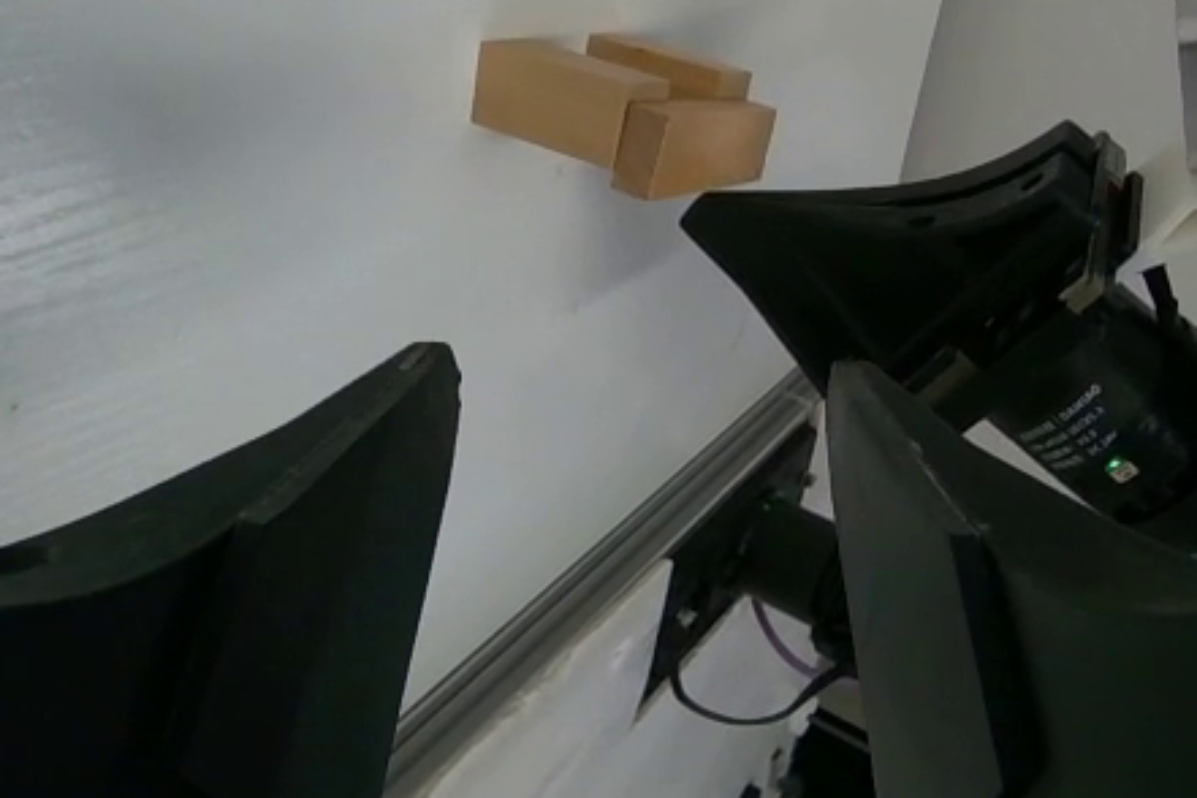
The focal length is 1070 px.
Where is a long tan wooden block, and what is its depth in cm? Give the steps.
Pixel: (555, 96)
Edges: (550, 147), (579, 56)
Span in pixels = sqrt((579 - 550)^2 + (147 - 56)^2) = 96 px
True span ≈ 2.6 cm
Depth = focal length * true span / span in pixels = 1070 * 2.6 / 96 = 29.0 cm
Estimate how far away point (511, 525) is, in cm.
41.2
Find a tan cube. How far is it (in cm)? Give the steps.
Pixel: (698, 80)
Edges: (587, 46), (748, 94)
Span in pixels = sqrt((748 - 587)^2 + (94 - 46)^2) = 168 px
True span ≈ 5.6 cm
Depth = focal length * true span / span in pixels = 1070 * 5.6 / 168 = 35.7 cm
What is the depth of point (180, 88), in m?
0.222
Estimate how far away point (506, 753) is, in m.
0.458
